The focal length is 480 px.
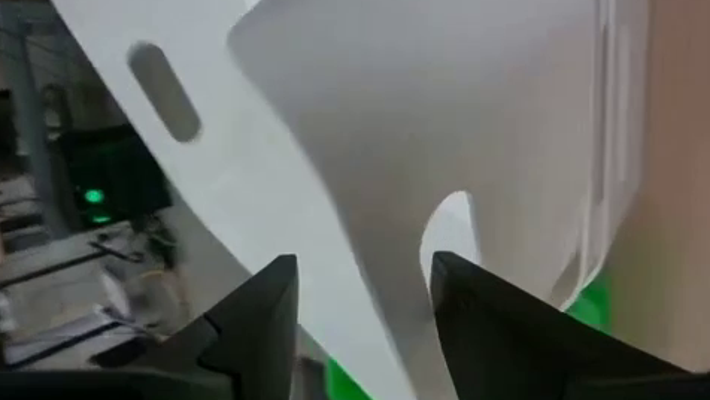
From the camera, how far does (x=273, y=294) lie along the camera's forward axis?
82 mm

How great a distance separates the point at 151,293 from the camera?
3.088m

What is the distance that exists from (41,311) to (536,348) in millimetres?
3775

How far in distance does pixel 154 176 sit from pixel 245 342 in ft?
8.803

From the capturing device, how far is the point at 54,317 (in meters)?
3.146

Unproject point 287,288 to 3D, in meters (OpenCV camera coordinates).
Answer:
(-0.012, 0.016, 0.087)

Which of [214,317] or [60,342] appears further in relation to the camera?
[60,342]

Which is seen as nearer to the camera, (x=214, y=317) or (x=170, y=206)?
(x=214, y=317)

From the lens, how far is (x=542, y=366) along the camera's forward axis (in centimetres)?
6.5

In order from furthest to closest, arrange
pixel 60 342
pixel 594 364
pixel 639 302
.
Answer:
pixel 60 342 > pixel 639 302 > pixel 594 364

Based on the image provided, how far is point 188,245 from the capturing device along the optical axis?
2.613 metres

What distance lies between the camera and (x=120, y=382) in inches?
1.36

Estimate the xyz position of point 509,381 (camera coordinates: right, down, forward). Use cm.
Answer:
(2.3, 2.7, 7.4)

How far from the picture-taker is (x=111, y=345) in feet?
10.704

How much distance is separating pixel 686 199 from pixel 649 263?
5.5 cm

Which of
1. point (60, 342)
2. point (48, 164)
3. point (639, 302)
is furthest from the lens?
point (60, 342)

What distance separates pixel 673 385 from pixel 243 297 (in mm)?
59

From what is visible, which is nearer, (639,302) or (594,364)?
(594,364)

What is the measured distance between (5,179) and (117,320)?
1.244 meters

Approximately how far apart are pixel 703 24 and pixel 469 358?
13.41 inches

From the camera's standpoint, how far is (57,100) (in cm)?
266.4

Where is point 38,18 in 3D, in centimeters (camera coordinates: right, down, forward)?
(-162.8, -93.1, 232.4)

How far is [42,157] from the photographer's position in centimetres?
229.2
